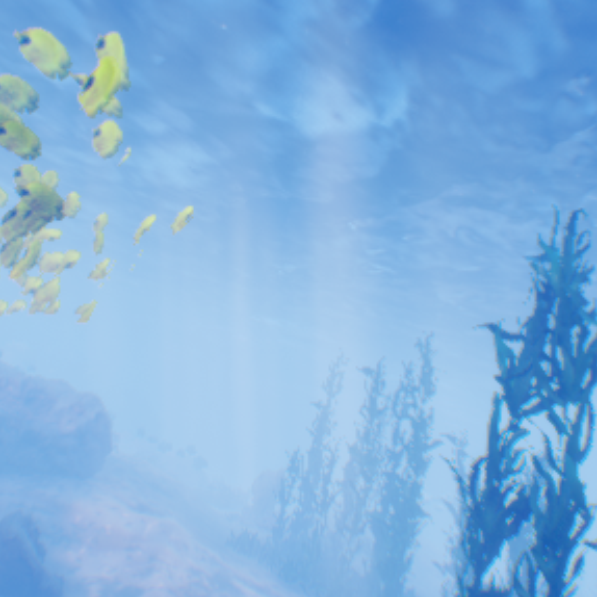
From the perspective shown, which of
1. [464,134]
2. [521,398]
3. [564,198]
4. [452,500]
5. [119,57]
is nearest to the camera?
[119,57]

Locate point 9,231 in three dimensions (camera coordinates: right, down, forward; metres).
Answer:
(-4.06, -0.97, 9.04)

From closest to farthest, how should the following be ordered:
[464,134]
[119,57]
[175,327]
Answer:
[119,57] < [464,134] < [175,327]

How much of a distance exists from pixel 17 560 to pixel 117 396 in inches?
1739

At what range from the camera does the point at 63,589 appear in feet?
55.0

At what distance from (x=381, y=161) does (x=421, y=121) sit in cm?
312

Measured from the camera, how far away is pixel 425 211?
78.0ft

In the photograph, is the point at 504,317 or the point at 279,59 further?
the point at 504,317

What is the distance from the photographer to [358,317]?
4371cm

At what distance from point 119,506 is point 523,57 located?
16.8 meters

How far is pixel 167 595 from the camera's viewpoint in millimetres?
17124

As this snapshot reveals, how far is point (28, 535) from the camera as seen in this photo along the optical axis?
1603 centimetres

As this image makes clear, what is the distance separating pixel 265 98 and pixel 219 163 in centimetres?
619

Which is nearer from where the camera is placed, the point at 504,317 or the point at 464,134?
the point at 464,134

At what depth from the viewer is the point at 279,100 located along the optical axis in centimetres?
1860

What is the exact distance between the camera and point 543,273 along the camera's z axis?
9817 mm

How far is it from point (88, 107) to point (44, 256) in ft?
29.6

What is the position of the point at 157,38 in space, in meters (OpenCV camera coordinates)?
(-3.85, -7.10, 16.92)

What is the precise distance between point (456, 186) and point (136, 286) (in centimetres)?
4012

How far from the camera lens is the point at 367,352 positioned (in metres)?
55.6

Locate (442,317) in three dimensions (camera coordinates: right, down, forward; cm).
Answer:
(773, 66, 3776)

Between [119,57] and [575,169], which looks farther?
[575,169]

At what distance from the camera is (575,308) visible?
9434mm
